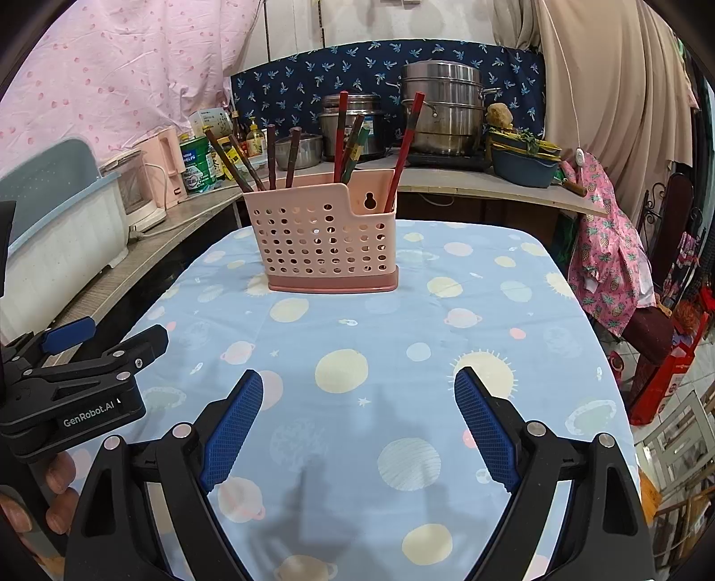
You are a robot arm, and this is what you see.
Q: Not the pixel distance, the real one: how far is the caddy at pixel (x=328, y=237) from the spot at (x=393, y=330) in centimetres? Round it.
A: 13
Q: Not the pixel distance, the real one: how far is the spot at (x=456, y=307) from the spot at (x=575, y=373) in centimetres? Round it.
A: 17
Q: Not the pixel distance, the real one: how far is the spot at (x=426, y=426) from the spot at (x=142, y=355) in centimetres? Round it.
A: 22
Q: Not the pixel distance, the real one: how far is the spot at (x=546, y=284) from the spot at (x=189, y=379) in centimetres? Round it.
A: 49
Q: Let me know the depth of the caddy at pixel (x=328, y=237). Measure in centimetres. Round it.
A: 32
Q: Quick one: depth of the spot at (x=546, y=284) in centimetres? Round it.
A: 34
Q: Estimate the camera's range to the spot at (x=426, y=426). Measure in centimetres. Round it.
A: 21
Q: i need the depth for the spot at (x=142, y=355)
Measure in centimetres. Round it.
A: 12
